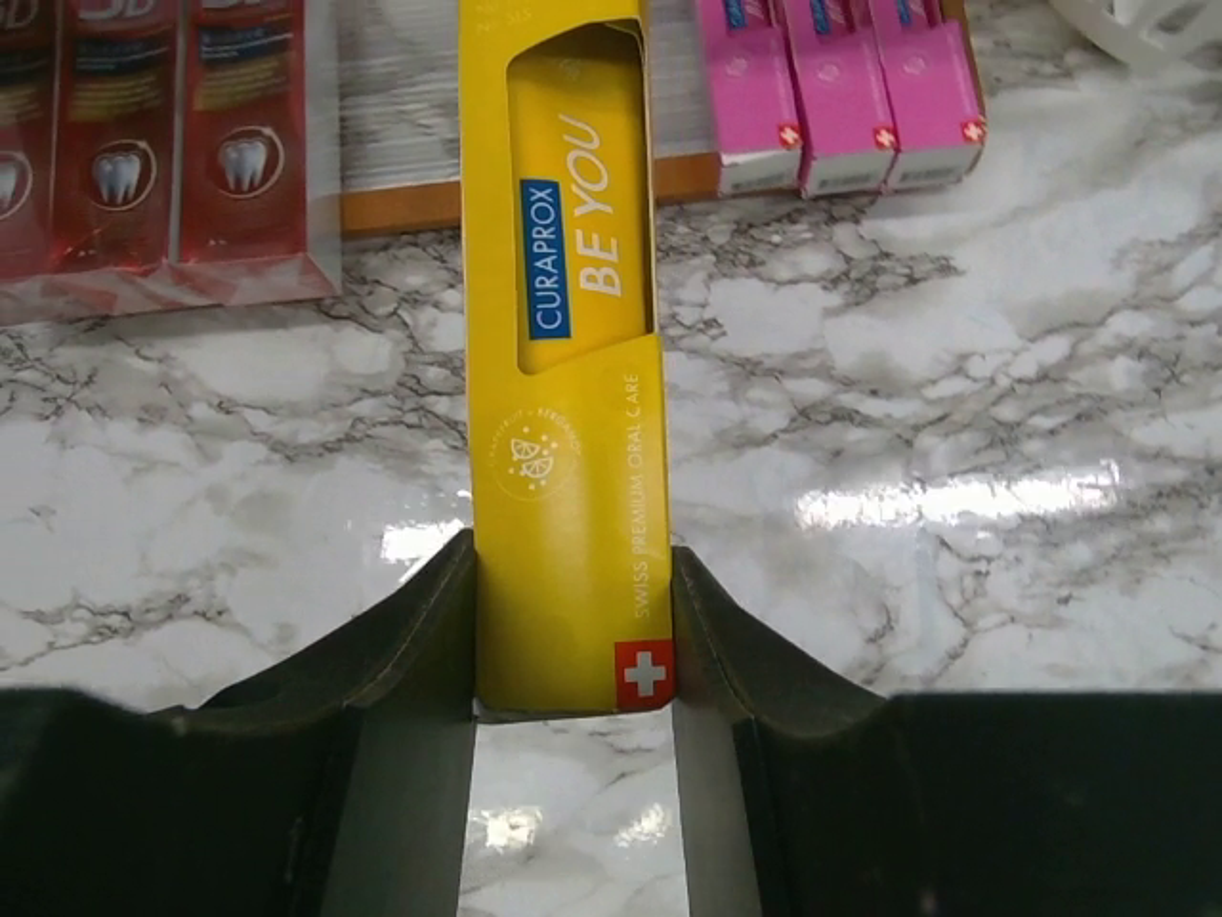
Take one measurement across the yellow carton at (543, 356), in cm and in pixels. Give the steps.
Actual size ~ 3.3 cm
Edge pixels: (469, 359), (660, 353)
Apparent size = sqrt((660 - 469)**2 + (359 - 353)**2) = 191 px
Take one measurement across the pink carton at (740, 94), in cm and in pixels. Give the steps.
Actual size ~ 3.6 cm
Edge pixels: (710, 98), (791, 88)
Apparent size = sqrt((791 - 710)**2 + (98 - 88)**2) = 82 px
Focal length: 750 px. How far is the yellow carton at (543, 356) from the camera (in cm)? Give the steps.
Depth = focal length * actual size / apparent size = 750 * 3.3 / 191 = 13.0 cm
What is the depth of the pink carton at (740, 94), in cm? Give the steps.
Depth = focal length * actual size / apparent size = 750 * 3.6 / 82 = 32.9 cm
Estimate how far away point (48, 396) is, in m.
0.378
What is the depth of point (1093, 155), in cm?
37.6
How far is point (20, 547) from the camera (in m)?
0.365
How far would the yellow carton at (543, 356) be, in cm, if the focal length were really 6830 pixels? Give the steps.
Depth = focal length * actual size / apparent size = 6830 * 3.3 / 191 = 118.0 cm
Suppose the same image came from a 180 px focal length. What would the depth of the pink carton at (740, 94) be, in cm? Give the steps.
Depth = focal length * actual size / apparent size = 180 * 3.6 / 82 = 7.9 cm
